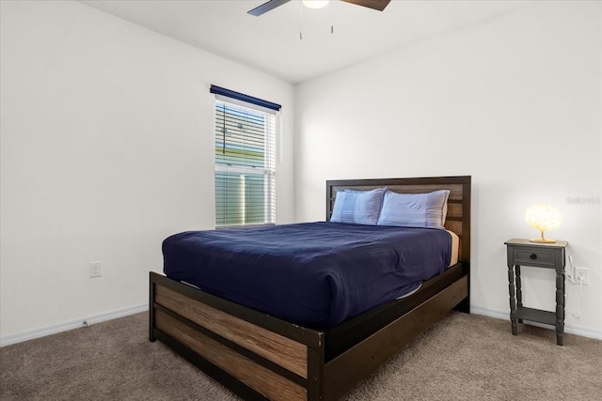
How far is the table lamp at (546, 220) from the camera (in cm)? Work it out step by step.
Edges: (543, 203), (543, 243)
True size ≈ 28.6 cm
Apparent size = 243 - 203 = 40 px
Focal length ≈ 330 px
Depth = focal length * true size / apparent size = 330 * 28.6 / 40 = 235.9 cm
